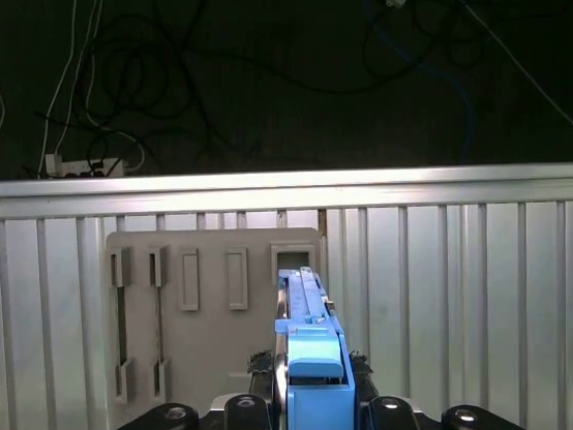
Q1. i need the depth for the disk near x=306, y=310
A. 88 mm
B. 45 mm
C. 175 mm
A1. C

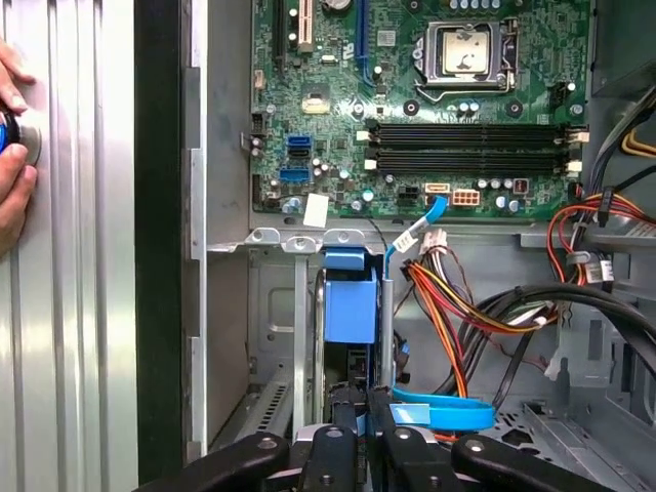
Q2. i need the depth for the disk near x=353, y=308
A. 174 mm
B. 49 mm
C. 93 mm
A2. A

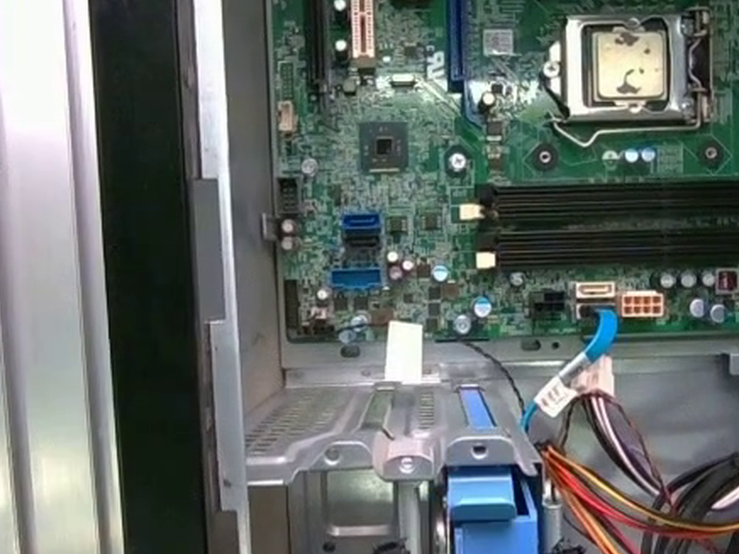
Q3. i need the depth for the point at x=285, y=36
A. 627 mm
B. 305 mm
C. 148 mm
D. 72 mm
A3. B

